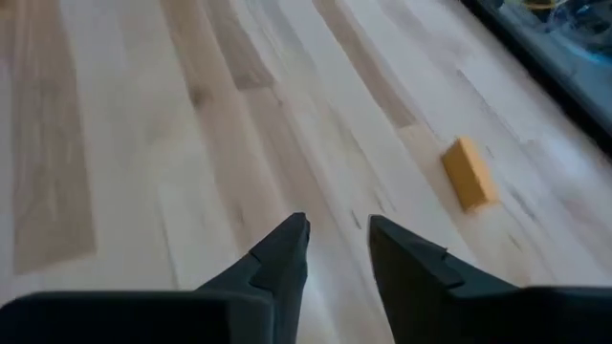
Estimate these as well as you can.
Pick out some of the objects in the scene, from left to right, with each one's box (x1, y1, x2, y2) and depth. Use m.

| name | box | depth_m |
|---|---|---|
| orange wooden block | [442, 137, 498, 211] | 0.268 |
| black tray | [460, 0, 612, 158] | 0.359 |

